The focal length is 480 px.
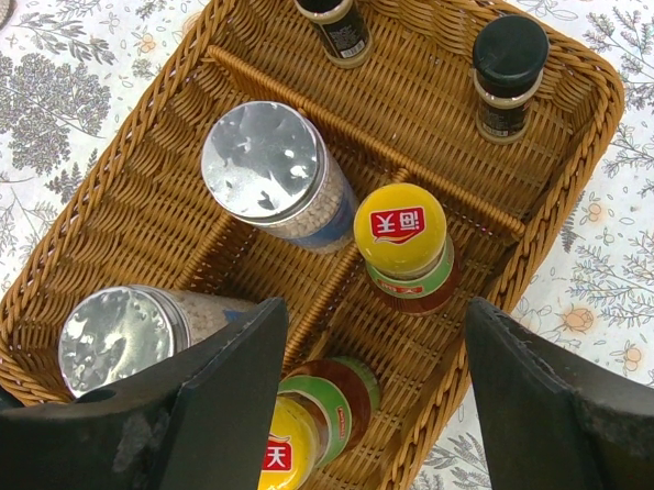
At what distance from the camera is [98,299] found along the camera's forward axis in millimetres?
231

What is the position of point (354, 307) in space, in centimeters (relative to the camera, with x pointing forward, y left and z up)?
(35.8, -2.2, -4.7)

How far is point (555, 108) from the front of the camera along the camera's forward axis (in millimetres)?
340

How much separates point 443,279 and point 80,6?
0.434 meters

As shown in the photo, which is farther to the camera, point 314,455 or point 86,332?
point 86,332

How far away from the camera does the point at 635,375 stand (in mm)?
315

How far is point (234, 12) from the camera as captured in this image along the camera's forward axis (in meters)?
0.363

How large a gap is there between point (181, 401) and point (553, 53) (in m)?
0.322

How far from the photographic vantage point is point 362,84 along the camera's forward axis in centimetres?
38.2

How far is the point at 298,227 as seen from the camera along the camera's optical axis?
253mm

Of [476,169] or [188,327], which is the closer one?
[188,327]

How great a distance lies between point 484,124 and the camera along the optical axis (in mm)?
327

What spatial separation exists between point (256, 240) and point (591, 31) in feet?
1.032

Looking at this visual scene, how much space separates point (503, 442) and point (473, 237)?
0.262 meters

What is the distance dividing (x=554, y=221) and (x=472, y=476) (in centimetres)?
19.0

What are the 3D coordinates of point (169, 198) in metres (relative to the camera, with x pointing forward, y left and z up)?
(0.398, 0.125, 0.038)

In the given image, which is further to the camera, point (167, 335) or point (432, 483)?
point (432, 483)

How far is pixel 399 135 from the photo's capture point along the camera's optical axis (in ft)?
1.208

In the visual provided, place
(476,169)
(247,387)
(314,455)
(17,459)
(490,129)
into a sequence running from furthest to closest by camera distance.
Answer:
(476,169), (490,129), (314,455), (247,387), (17,459)

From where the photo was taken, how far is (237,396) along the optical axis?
10.2 centimetres

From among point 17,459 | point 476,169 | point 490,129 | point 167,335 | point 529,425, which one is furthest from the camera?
point 476,169

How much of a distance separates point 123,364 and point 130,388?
0.501 ft

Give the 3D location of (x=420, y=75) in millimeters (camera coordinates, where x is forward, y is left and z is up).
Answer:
(371, -75, 135)
